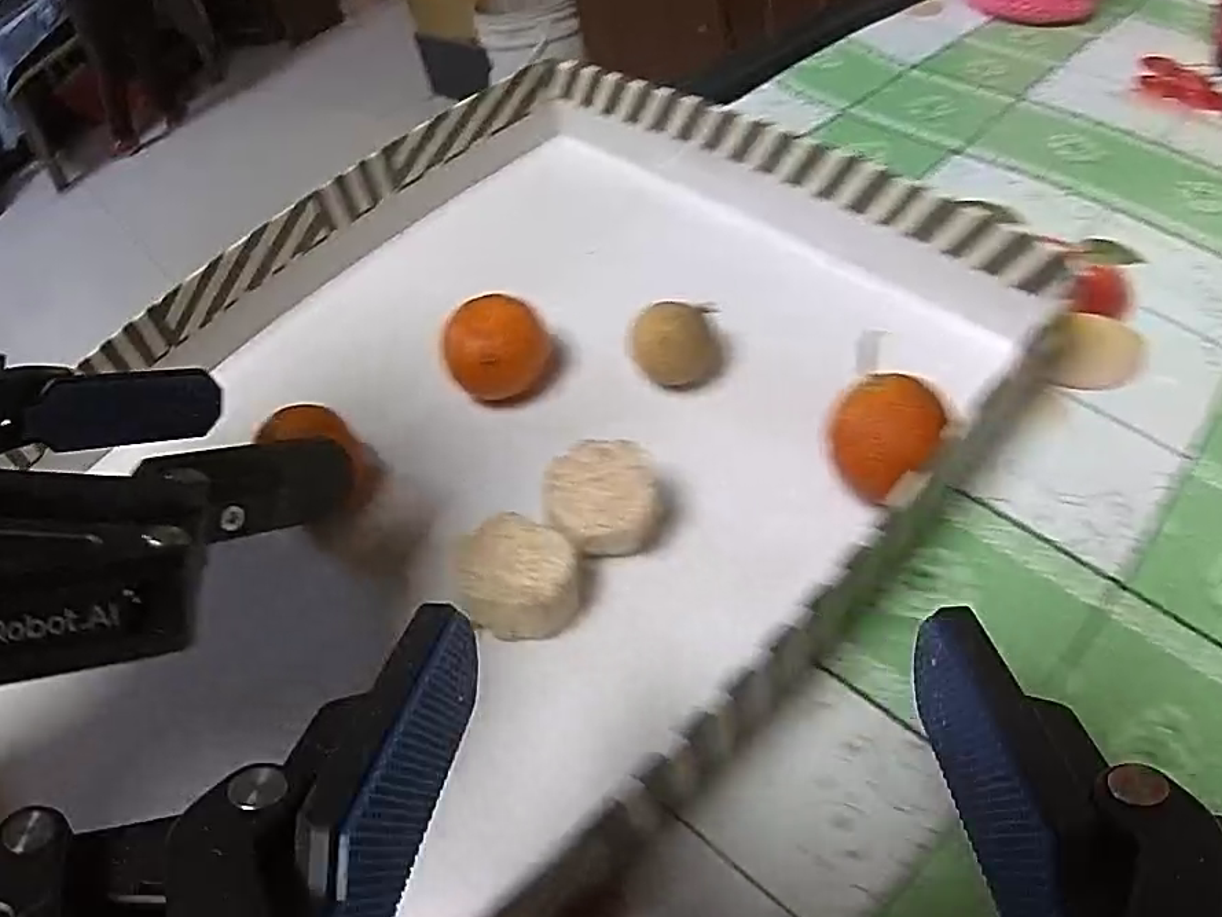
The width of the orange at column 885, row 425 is 1 inch.
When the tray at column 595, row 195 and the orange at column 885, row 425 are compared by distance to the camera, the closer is the orange.
